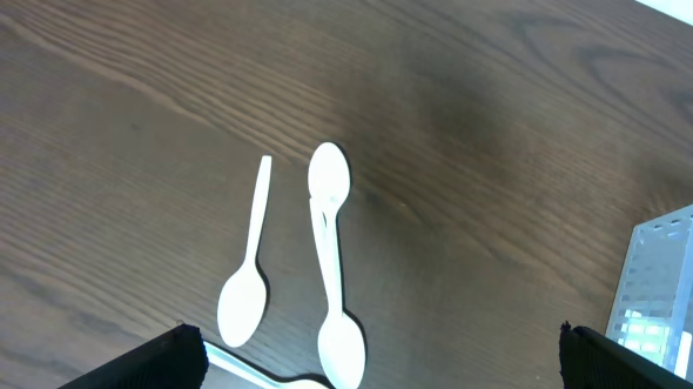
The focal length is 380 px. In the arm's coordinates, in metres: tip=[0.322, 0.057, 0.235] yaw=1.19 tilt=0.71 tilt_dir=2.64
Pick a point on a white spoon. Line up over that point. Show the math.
White spoon: pixel (341, 335)
Spot straight below the gripper: (348, 320)
Gap right in the picture ≈ -0.005 m
Gap up in the picture ≈ -0.012 m
Picture right, in the arm's axes = (cos(yaw), sin(yaw)) = (cos(1.19), sin(1.19)) = (0.372, 0.928)
Picture up, in the arm's axes = (-sin(yaw), cos(yaw)) = (-0.928, 0.372)
Move = gap right × picture right + gap up × picture up = -0.005 × (0.372, 0.928) + (-0.012) × (-0.928, 0.372) = (0.009, -0.009) m
Target = tip + move = (0.322, 0.057) + (0.009, -0.009) = (0.331, 0.048) m
Distance to move = √(0.009² + (-0.009)²) = 0.013 m
Already lined up (within 0.02 m)? 0.013 < 0.02, so yes
